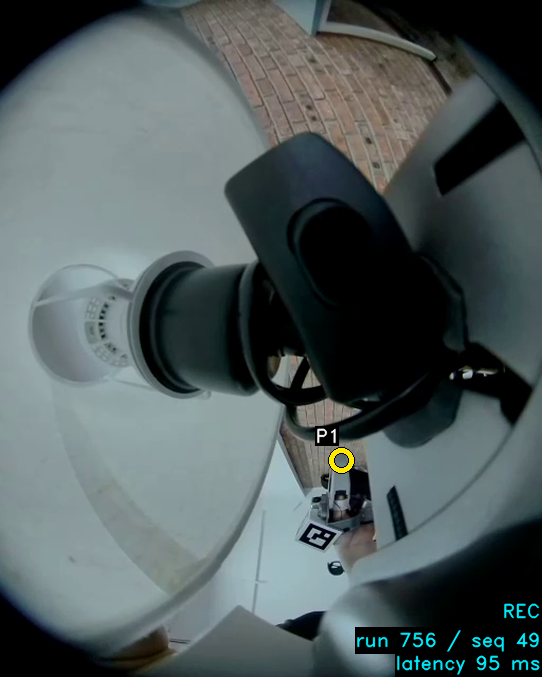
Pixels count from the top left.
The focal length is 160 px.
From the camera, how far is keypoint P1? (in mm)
233mm
